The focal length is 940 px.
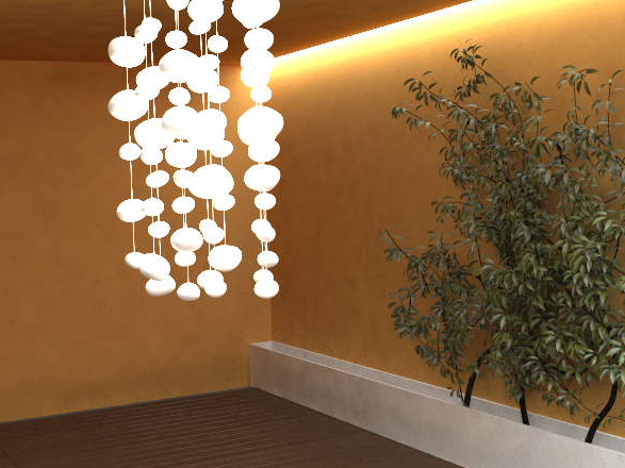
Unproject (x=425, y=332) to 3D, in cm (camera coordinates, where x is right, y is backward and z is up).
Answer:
(73, -624, -64)

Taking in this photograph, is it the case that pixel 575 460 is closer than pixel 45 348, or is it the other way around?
pixel 575 460

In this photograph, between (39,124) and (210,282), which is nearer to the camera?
(210,282)

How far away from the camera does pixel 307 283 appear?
8.34 m

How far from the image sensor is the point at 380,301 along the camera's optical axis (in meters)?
7.39

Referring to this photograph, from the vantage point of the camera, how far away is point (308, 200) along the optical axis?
8.24 m

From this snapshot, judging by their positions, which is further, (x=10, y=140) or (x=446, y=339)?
(x=10, y=140)

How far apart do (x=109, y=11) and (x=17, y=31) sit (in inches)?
36.5

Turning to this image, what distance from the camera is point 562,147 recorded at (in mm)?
5264

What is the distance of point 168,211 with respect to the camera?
27.5 ft

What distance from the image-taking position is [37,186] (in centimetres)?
778

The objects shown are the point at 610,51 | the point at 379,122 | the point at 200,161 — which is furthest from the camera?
the point at 200,161

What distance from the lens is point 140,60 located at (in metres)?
3.34

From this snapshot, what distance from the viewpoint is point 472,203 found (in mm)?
5982

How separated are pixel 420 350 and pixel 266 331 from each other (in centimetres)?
282

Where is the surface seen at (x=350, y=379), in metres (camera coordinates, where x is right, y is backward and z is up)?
(0.29, -7.36, -1.11)

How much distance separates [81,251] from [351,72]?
275 cm

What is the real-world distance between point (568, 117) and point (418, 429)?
250cm

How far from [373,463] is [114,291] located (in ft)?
9.69

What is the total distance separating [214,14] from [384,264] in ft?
14.0

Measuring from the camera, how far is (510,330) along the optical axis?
616 centimetres

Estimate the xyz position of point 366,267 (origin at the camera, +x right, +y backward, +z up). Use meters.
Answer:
(0.42, -7.52, -0.26)

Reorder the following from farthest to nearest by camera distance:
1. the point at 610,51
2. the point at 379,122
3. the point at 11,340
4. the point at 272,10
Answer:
the point at 11,340, the point at 379,122, the point at 610,51, the point at 272,10
